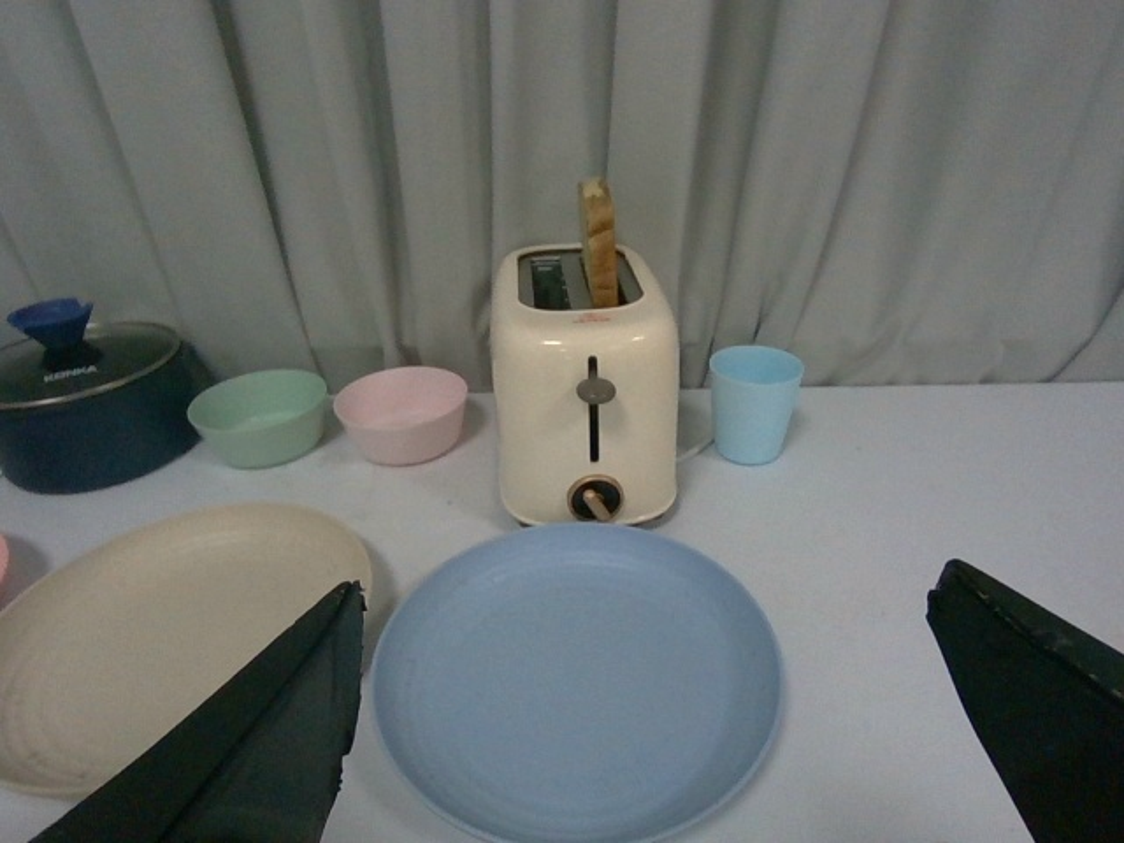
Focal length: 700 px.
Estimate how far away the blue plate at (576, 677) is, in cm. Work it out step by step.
Real span ~ 22.7 cm
Opposite edges: (373, 684), (782, 684)
Span in pixels = 782 - 373 = 409 px
Distance from the camera = focal length * real span / span in pixels = 700 * 22.7 / 409 = 38.9 cm
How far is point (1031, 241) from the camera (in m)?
0.63
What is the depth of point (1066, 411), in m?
0.68
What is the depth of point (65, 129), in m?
0.57
